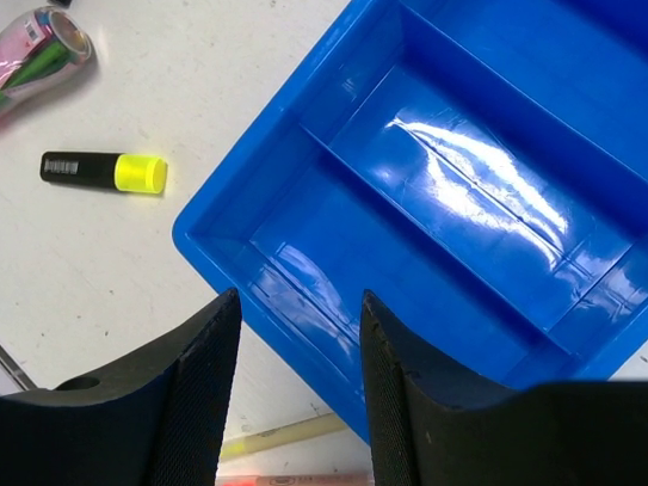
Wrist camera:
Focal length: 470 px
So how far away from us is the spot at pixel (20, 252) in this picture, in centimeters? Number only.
37.2

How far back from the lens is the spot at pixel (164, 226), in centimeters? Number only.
34.2

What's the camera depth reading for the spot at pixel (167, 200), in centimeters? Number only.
34.2

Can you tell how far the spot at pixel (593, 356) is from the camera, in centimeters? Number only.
19.7

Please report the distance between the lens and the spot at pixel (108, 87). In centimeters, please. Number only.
36.0

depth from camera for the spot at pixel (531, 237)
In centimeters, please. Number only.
27.9

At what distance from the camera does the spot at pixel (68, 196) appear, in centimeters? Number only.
36.3

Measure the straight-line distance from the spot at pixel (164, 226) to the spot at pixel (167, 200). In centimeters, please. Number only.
1.9

